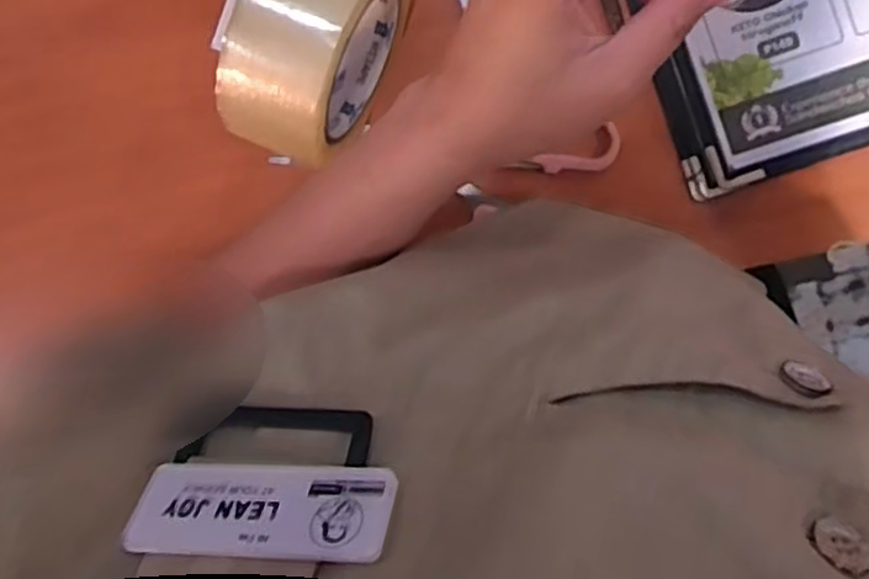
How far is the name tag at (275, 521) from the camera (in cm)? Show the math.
Opposite edges: (134, 507), (392, 515)
True size: about 7.2 cm
Apparent size = sqrt((392 - 134)^2 + (515 - 507)^2) = 258 px
Focal length: about 800 px
Distance from the camera = focal length * true size / apparent size = 800 * 7.2 / 258 = 22.3 cm
